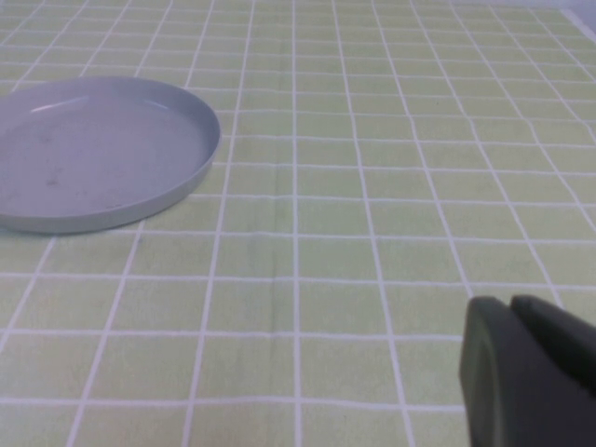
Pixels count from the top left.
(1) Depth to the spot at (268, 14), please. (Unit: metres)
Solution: around 0.665 metres
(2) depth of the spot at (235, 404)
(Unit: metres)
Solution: around 0.260 metres
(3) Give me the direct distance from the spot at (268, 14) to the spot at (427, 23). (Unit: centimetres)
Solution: around 18.5 centimetres
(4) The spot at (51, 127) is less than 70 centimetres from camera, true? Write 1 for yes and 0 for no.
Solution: 1
